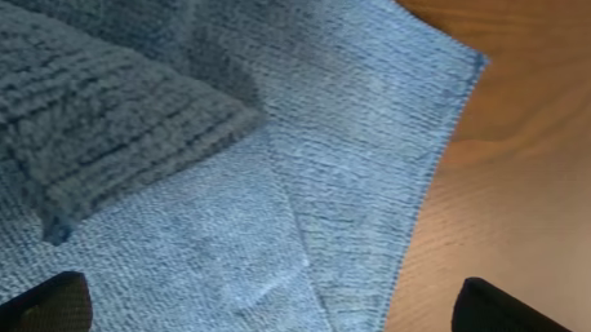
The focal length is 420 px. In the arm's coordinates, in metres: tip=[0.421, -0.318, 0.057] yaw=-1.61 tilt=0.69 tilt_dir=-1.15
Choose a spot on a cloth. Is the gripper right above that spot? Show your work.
Cloth: pixel (83, 44)
Where the gripper would land: (170, 228)
Offset right in the picture ≈ -0.026 m
Offset up in the picture ≈ 0.057 m
Picture right, in the arm's axes = (cos(yaw), sin(yaw)) = (cos(-1.61), sin(-1.61)) = (-0.039, -0.999)
Picture up, in the arm's axes = (-sin(yaw), cos(yaw)) = (0.999, -0.039)
Move = offset right × picture right + offset up × picture up = -0.026 × (-0.039, -0.999) + 0.057 × (0.999, -0.039) = (0.058, 0.024) m
New position = tip + move = (0.421, -0.318) + (0.058, 0.024) = (0.479, -0.294) m
Distance to move = √(0.058² + 0.024²) = 0.063 m
Lined up (within 0.02 m)? 0.063 ≥ 0.02, so no
